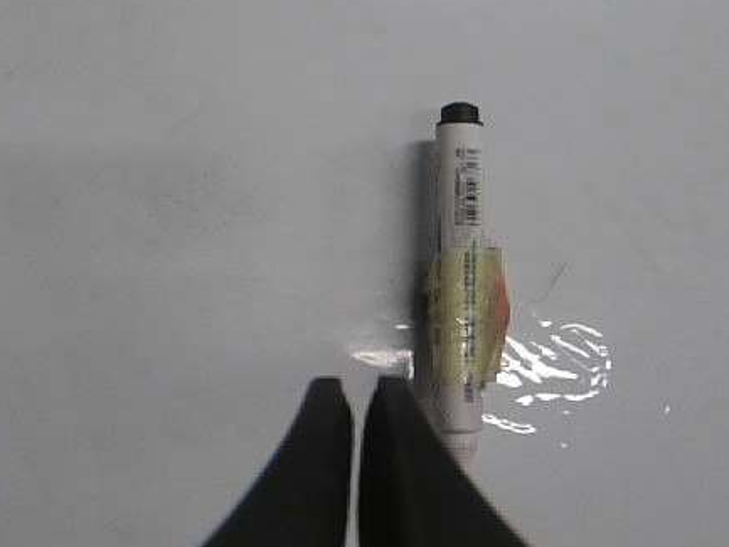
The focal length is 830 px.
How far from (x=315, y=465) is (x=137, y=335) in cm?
20.2

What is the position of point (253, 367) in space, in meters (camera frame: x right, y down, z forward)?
(-0.037, 0.032, 0.284)

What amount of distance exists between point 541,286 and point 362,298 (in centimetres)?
6.4

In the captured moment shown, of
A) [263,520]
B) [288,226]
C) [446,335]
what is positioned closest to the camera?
[263,520]

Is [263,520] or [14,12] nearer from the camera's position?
[263,520]

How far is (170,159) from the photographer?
28.1 centimetres

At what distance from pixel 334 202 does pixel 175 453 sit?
9.8 cm

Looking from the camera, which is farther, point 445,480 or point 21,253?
point 21,253

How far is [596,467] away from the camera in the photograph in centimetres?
29.7

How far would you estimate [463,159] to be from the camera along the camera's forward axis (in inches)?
10.34

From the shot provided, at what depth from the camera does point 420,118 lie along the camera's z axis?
0.291m

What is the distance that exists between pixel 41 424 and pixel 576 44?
0.742 ft

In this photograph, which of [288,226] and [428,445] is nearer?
[428,445]

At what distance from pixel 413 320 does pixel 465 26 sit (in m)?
0.107

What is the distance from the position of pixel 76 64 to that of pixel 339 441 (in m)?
0.223

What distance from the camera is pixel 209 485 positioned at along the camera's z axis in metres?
0.282

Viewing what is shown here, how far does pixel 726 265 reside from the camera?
30.4 cm

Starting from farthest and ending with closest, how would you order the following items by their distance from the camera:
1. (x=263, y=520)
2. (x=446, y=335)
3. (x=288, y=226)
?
1. (x=288, y=226)
2. (x=446, y=335)
3. (x=263, y=520)

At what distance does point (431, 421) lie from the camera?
0.928 ft

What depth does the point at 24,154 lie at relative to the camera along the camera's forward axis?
0.275 m

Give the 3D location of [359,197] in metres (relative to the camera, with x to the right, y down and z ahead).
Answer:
(-0.002, -0.026, 0.288)

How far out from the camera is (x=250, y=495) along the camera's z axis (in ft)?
0.277

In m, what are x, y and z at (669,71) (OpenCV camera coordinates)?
(0.112, -0.074, 0.302)
